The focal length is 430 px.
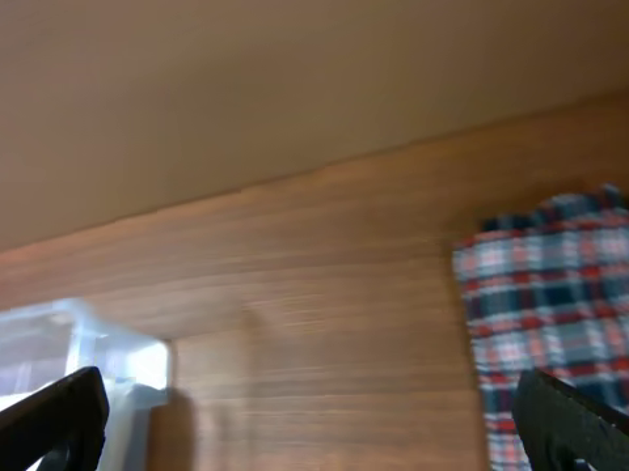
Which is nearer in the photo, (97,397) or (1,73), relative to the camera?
(97,397)

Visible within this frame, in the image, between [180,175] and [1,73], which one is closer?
[1,73]

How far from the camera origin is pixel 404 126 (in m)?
0.417

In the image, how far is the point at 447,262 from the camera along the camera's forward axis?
39.5 cm

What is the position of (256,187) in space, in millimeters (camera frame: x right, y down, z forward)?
(-68, -56, 501)

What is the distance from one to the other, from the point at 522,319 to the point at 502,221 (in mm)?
84

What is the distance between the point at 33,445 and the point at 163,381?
1.384ft

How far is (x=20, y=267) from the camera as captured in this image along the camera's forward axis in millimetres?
596

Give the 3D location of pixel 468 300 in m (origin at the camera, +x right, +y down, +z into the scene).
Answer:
(0.125, 0.052, 0.341)

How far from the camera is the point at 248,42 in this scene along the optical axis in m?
0.299

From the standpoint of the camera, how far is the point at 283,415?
1.312ft

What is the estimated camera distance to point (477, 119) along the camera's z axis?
417 mm

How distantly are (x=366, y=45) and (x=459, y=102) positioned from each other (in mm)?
123

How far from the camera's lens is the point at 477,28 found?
0.304 meters

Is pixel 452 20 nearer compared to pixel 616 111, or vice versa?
pixel 452 20

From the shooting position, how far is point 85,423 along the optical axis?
0.283ft

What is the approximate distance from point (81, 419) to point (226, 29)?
0.878ft

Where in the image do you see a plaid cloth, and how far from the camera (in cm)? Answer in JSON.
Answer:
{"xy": [587, 314], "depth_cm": 30.0}
